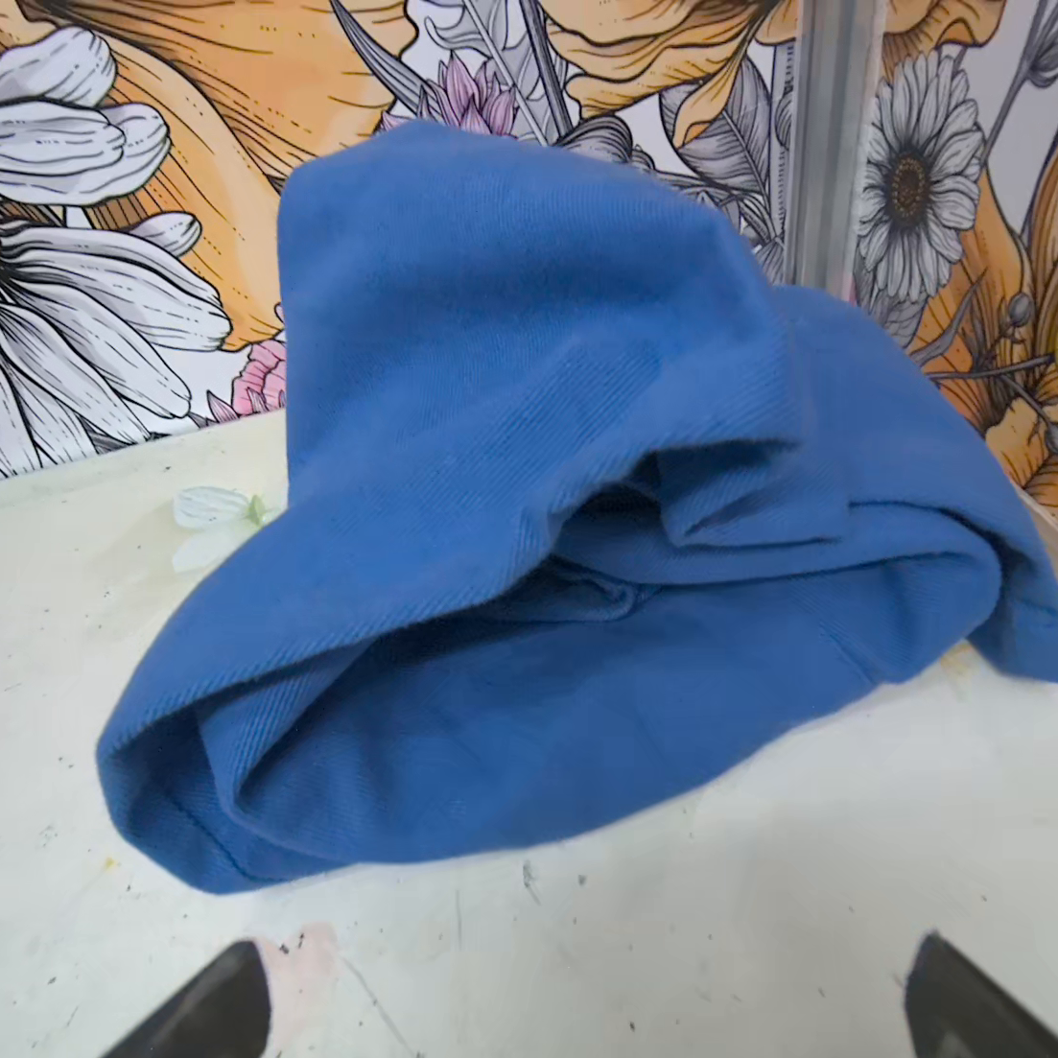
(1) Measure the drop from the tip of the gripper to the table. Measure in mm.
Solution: 95mm
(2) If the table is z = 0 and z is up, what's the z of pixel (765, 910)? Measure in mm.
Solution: 0mm
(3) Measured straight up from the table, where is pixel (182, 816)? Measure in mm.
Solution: 49mm
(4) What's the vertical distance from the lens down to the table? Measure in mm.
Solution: 197mm
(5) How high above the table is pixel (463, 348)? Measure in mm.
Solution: 124mm
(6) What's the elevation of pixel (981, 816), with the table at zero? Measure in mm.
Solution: 0mm
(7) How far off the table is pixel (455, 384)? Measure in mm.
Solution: 118mm
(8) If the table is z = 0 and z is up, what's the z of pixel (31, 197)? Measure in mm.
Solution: 132mm
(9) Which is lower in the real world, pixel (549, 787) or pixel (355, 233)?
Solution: pixel (549, 787)
